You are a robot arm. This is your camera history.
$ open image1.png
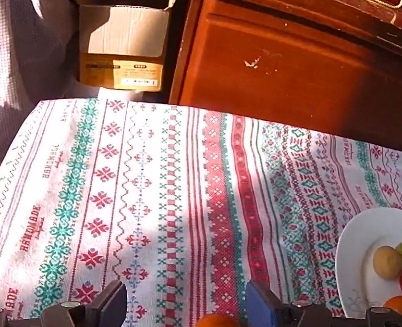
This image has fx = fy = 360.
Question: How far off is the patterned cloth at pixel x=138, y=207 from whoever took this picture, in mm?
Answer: ~283mm

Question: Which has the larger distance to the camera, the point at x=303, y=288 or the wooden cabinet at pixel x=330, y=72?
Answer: the wooden cabinet at pixel x=330, y=72

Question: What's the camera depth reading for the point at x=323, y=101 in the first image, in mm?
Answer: ~393mm

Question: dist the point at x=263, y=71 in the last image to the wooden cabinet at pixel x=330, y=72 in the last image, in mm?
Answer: ~75mm

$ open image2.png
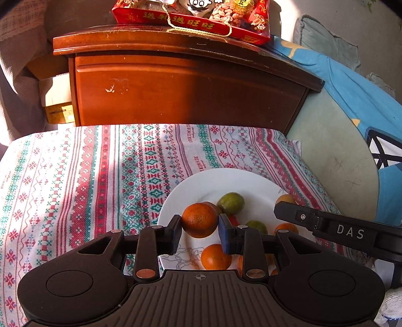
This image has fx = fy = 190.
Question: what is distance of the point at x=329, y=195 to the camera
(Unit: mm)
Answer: ~309mm

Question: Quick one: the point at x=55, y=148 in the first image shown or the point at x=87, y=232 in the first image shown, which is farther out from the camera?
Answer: the point at x=55, y=148 in the first image shown

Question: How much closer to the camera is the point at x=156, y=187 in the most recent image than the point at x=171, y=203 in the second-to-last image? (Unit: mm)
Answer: 68mm

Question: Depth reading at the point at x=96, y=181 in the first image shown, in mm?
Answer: ~292mm

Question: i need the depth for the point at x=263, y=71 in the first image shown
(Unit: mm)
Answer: ~372mm

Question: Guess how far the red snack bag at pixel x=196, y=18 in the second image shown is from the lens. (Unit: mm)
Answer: ~328mm

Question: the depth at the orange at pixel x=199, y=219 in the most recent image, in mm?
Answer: ~139mm

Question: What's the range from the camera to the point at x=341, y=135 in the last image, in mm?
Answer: ~276mm

